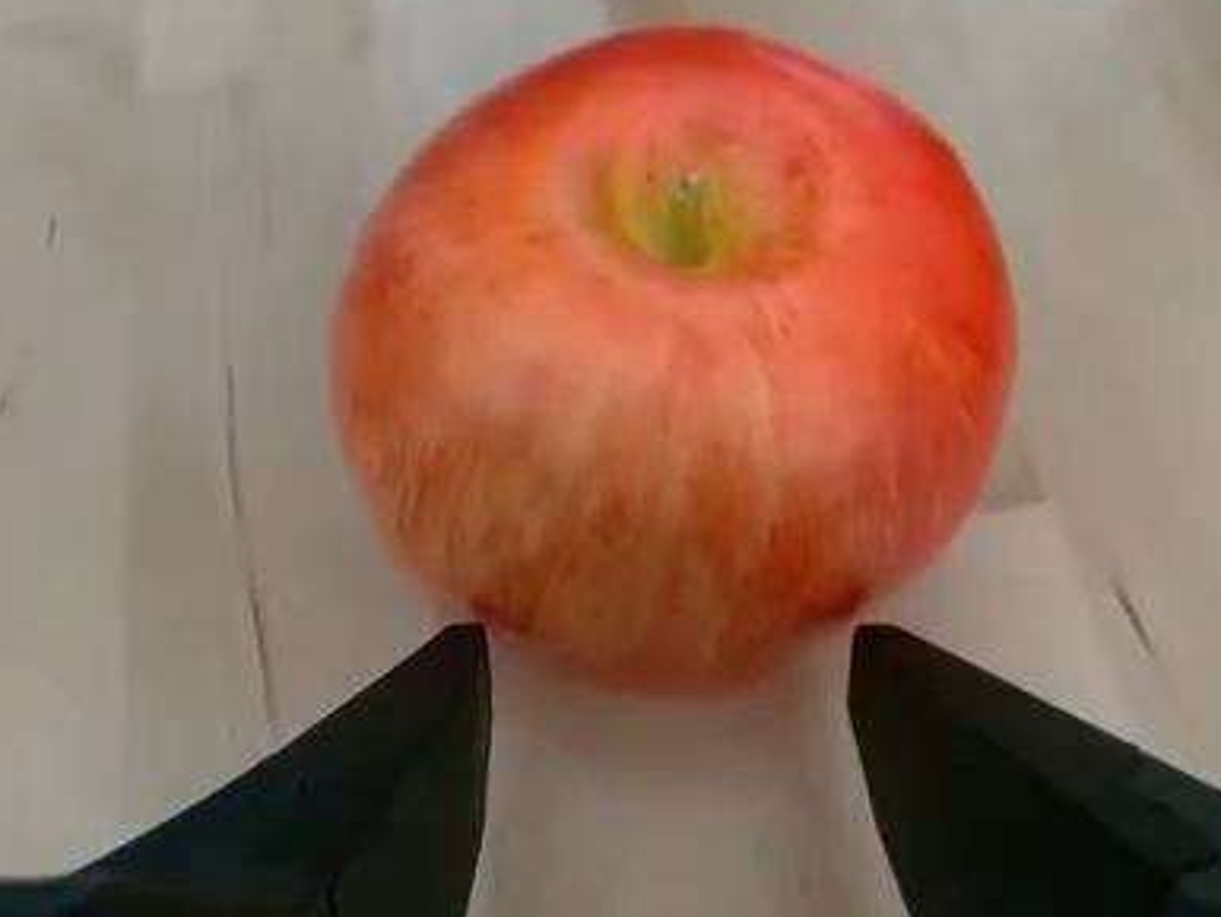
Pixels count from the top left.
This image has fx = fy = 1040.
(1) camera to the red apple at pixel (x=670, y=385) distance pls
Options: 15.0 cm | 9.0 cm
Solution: 9.0 cm
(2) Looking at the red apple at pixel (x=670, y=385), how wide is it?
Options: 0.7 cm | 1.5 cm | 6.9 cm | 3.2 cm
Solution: 6.9 cm
